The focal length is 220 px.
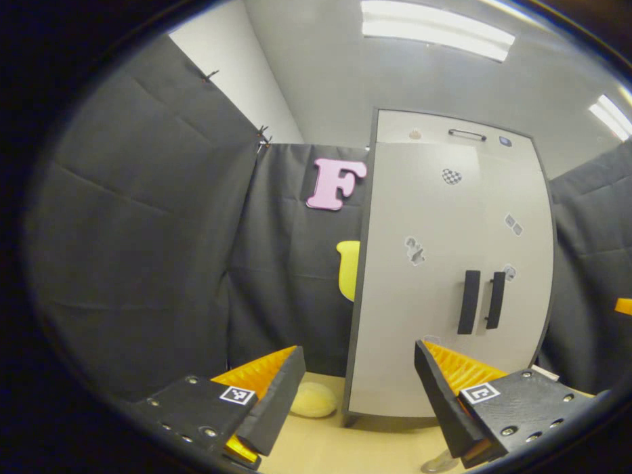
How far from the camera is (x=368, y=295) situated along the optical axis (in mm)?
446

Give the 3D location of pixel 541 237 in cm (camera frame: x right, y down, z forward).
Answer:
(59.3, -0.1, 34.0)

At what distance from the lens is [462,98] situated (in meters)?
1.440

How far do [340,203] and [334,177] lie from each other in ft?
0.590

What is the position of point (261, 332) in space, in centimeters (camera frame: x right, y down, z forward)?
(-28.0, 50.7, 91.7)

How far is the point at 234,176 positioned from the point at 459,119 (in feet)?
3.436

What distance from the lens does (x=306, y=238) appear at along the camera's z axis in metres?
1.047

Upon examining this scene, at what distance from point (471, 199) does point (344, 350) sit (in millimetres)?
875

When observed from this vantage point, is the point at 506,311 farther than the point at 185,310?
No

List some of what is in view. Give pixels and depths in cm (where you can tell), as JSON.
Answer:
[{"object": "wooden table", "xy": [358, 451]}, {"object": "pale grey cabinet", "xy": [447, 275], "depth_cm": 39.8}, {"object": "dark handles", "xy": [469, 302], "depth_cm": 33.5}]

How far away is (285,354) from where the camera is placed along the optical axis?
13.1 centimetres

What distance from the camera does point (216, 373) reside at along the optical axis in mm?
748

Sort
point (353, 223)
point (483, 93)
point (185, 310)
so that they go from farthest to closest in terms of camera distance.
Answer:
point (483, 93) > point (353, 223) > point (185, 310)

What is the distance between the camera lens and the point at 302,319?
3.052 feet

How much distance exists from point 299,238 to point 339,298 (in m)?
0.379

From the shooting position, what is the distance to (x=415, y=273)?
1.381ft

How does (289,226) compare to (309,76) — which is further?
(309,76)

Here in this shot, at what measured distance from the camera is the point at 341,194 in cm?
110.4
